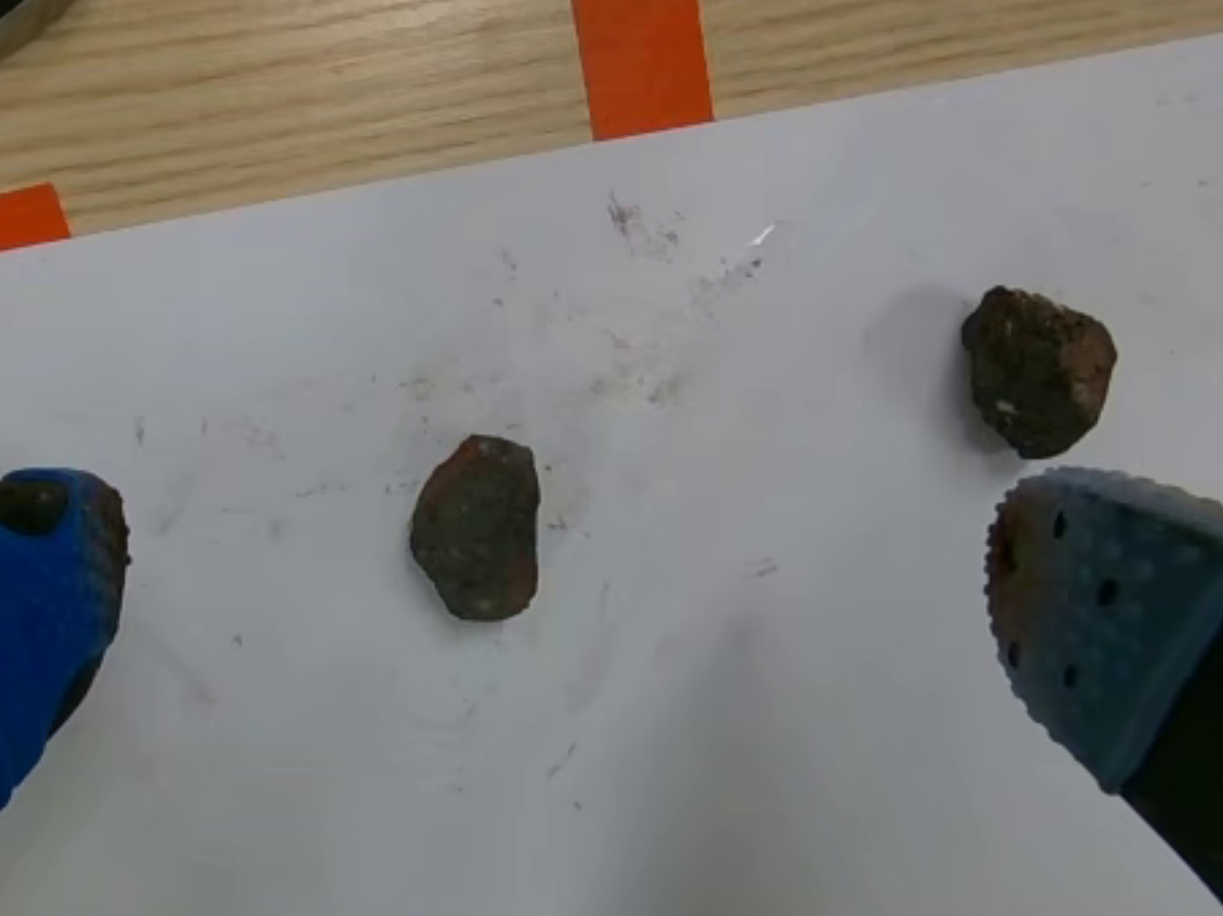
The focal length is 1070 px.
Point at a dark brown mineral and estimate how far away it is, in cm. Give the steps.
Location: (474, 523)
Edges: (472, 621), (477, 436)
Size in pixels = √((477 − 472)² + (621 − 436)²) = 185 px
Physical size ≈ 2.9 cm
Depth = focal length × physical size ÷ size in pixels = 1070 × 2.9 ÷ 185 = 16.8 cm
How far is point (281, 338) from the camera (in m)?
0.167
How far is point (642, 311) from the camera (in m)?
0.175
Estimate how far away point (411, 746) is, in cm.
18.0
